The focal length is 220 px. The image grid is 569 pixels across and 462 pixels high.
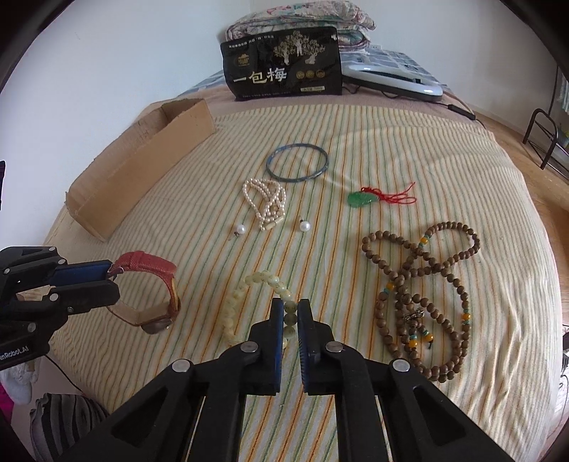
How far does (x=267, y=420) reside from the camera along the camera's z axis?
0.356 feet

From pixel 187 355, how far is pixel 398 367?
14.4 cm

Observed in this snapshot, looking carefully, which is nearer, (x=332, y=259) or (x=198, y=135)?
(x=332, y=259)

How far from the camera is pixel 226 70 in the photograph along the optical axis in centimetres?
33.2

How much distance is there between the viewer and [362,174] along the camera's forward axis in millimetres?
205

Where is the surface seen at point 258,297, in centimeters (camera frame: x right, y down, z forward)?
(-2.1, 3.7, 15.7)

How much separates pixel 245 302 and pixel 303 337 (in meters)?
0.078

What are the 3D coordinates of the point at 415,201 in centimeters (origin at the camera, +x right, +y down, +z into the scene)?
(12.3, -4.3, 17.8)

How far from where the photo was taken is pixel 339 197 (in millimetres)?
194

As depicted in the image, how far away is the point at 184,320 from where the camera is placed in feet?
0.509

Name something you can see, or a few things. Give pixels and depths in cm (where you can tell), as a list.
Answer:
- pale green bead bracelet (256, 288)
- thin blue bangle (297, 166)
- green jade pendant (362, 198): 18.7 cm
- striped bedspread (355, 149): 22.8 cm
- watch (156, 284): 17.6 cm

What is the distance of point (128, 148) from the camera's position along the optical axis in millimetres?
312

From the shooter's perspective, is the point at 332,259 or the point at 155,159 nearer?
the point at 332,259

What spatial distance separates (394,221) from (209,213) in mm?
175

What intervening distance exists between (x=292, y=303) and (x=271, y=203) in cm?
10.3

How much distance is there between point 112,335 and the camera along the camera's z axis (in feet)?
0.504

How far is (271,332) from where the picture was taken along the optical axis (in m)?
0.091
